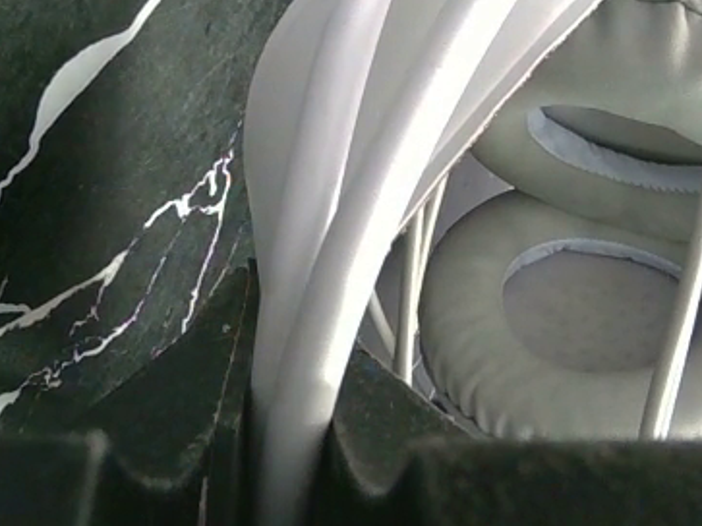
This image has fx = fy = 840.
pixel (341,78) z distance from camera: 0.100 meters
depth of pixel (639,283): 0.241 meters
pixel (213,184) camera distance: 0.168 meters
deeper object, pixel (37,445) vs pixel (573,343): pixel (573,343)
